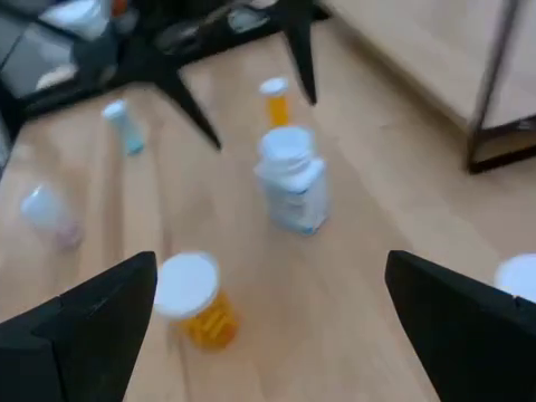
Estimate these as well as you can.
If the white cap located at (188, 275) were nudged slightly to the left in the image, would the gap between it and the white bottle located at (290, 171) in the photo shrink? no
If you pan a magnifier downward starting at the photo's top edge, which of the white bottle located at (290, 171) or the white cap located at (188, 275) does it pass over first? the white bottle
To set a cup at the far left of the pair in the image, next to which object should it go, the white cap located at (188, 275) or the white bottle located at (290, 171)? the white cap
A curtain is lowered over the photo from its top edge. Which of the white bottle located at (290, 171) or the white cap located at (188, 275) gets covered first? the white bottle
